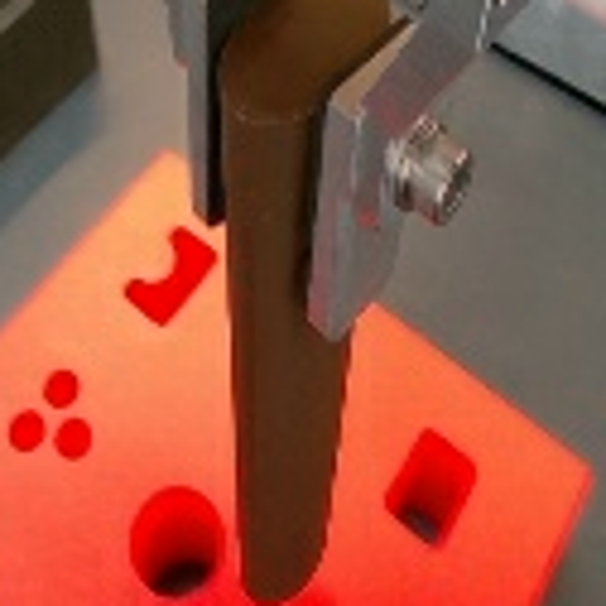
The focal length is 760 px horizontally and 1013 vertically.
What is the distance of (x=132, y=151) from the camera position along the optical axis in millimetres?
455

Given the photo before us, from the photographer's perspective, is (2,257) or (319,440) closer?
(319,440)

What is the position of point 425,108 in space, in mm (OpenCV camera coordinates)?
(17, -20, 109)

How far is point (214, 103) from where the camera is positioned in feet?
0.44

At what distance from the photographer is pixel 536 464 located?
1.013 ft

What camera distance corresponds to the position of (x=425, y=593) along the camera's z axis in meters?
0.28

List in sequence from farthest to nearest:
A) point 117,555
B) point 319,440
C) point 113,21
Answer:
point 113,21 > point 117,555 > point 319,440

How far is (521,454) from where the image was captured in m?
0.31

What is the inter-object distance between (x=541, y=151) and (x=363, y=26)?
0.37 metres

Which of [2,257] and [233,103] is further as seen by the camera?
[2,257]

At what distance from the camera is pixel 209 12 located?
0.12 metres

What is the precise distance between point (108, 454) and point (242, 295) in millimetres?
174

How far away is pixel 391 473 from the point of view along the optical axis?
0.30 m

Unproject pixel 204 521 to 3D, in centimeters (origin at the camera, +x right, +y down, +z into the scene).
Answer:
(-4.0, 6.7, 30.2)

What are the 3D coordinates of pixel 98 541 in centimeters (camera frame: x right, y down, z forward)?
(-7.8, 6.9, 28.0)

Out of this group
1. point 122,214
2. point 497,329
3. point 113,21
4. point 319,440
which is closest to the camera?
point 319,440

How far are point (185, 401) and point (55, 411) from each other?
5.4cm

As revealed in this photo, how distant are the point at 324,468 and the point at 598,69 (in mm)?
373

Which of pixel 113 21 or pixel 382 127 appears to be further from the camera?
pixel 113 21

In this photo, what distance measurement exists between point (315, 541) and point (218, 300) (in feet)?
0.45

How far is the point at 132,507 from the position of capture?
0.29 meters

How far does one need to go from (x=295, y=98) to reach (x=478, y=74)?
406mm

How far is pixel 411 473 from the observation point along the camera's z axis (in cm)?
32.3
